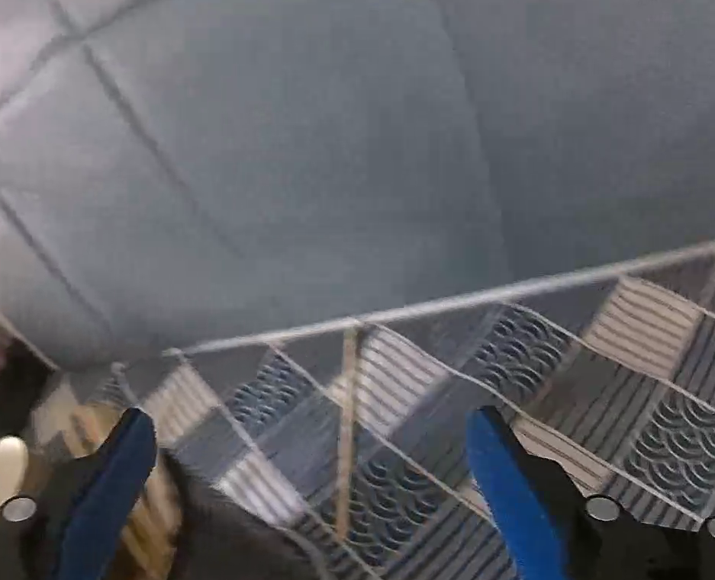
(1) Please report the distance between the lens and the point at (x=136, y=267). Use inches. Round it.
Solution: The camera is 15in from the point at (x=136, y=267).
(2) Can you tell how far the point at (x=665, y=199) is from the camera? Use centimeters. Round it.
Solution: The depth is 29cm.
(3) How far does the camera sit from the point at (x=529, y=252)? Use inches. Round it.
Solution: I'd estimate 14in.
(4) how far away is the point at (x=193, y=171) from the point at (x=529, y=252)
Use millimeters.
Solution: 256mm or so.
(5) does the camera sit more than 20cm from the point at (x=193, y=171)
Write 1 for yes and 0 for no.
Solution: 1
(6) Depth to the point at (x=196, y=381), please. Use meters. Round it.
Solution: 0.44m, roughly.
